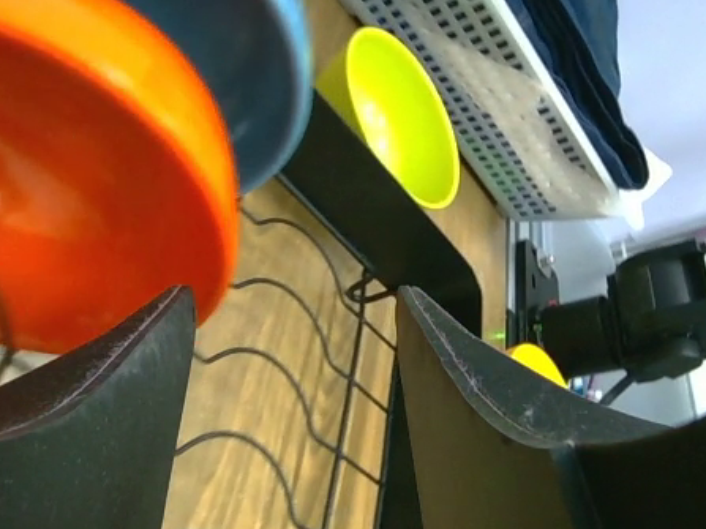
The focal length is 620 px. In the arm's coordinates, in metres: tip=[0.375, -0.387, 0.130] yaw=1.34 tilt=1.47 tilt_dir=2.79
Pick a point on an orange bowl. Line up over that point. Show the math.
Orange bowl: at (48, 187)
Spot straight below the gripper: (72, 386)
Error right in the image ≈ -0.045 m
Error up in the image ≈ 0.037 m
Image right, in the arm's axes = (cos(yaw), sin(yaw)) = (cos(1.34), sin(1.34)) = (0.229, 0.973)
Image up, in the arm's axes = (-sin(yaw), cos(yaw)) = (-0.973, 0.229)
Move = error right × image right + error up × image up = -0.045 × (0.229, 0.973) + 0.037 × (-0.973, 0.229) = (-0.046, -0.035) m
New position = tip + move = (0.375, -0.387) + (-0.046, -0.035) = (0.329, -0.422) m
Distance to move = √((-0.046)² + (-0.035)²) = 0.058 m
Already lined up (within 0.02 m)? 0.058 ≥ 0.02, so no
